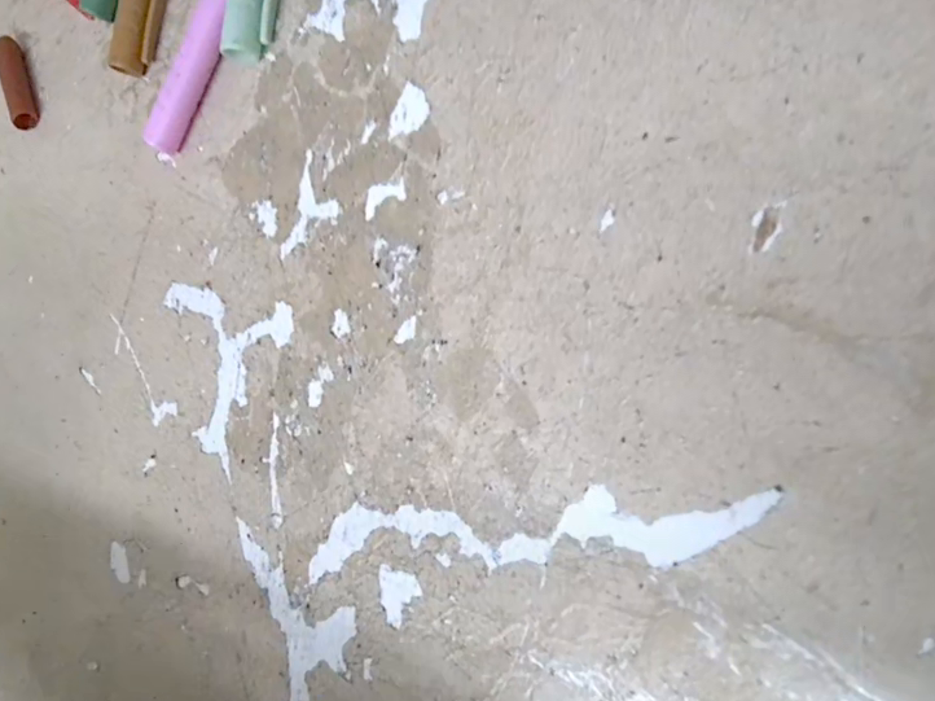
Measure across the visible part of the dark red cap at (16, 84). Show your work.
Real size ≈ 4.4 cm
Edges: (4, 37), (29, 128)
Size in the image = √((29 - 4)² + (128 - 37)²) = 94 px
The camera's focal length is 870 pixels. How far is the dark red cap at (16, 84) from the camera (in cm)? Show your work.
Distance = focal length · real size / size in the image = 870 · 4.4 / 94 = 40.7 cm
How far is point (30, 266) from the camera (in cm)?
38.8
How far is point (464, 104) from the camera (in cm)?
23.7
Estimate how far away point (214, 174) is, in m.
0.31
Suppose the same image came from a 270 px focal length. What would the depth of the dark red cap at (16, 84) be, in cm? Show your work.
Distance = focal length · real size / size in the image = 270 · 4.4 / 94 = 12.6 cm
